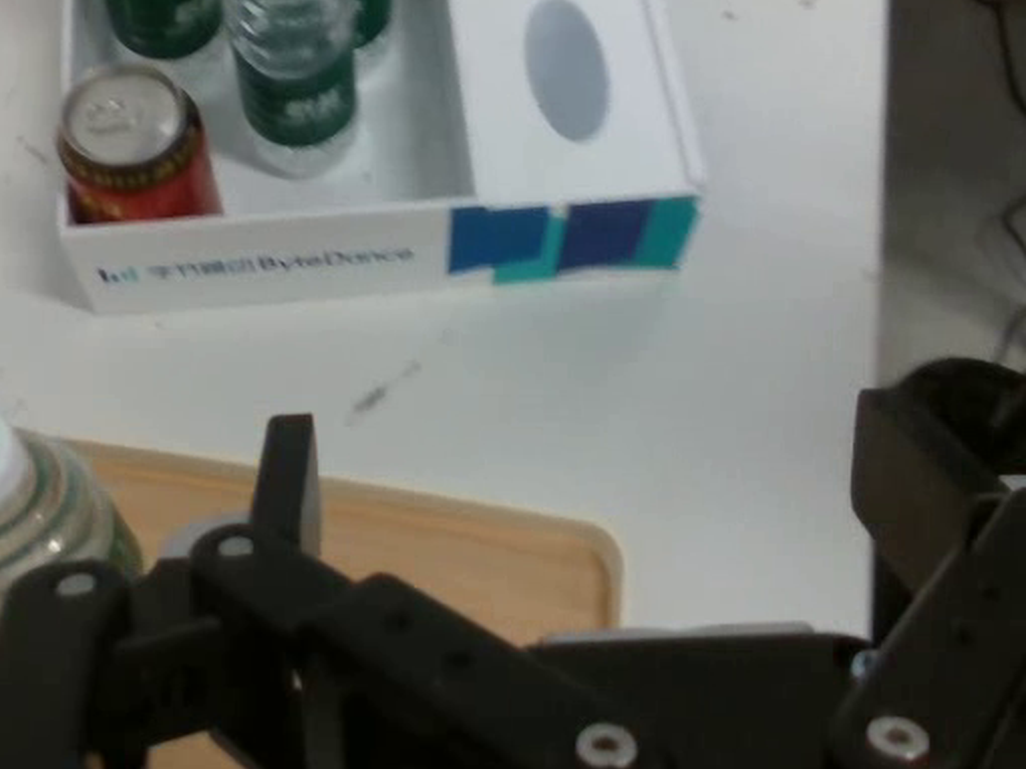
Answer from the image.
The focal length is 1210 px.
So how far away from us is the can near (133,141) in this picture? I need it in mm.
Approx. 524 mm
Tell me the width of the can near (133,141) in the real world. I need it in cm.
Approx. 6.4 cm
